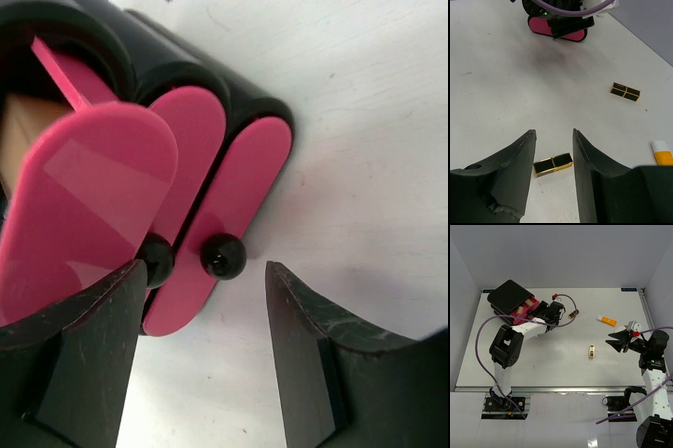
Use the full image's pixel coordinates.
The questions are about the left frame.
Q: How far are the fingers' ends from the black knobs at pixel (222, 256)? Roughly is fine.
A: 3 inches
